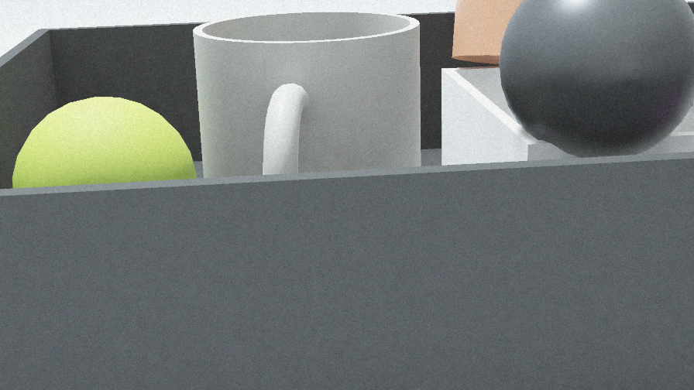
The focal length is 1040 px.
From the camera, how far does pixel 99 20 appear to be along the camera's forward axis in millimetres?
1147

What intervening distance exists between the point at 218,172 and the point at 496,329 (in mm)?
119

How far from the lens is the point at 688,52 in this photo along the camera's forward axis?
323mm

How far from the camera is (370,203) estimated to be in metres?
0.252

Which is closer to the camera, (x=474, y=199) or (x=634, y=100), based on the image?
(x=474, y=199)

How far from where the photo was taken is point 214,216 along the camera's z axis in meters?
0.249

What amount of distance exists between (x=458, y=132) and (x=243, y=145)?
143 millimetres

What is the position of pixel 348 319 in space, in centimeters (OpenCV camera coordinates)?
(0.0, 3.1, 26.0)

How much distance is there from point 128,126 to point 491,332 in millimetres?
162

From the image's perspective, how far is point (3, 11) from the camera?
4.107 ft

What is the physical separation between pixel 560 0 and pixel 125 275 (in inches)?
6.42

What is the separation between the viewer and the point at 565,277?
0.862 feet

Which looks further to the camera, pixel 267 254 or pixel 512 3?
pixel 512 3

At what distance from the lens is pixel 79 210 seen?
246mm

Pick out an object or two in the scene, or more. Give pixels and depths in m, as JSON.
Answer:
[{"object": "ball", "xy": [599, 73], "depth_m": 0.317}]

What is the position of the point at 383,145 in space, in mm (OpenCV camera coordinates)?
(12, -16, 334)

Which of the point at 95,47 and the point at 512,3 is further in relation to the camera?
the point at 95,47

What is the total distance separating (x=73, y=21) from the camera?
45.15 inches
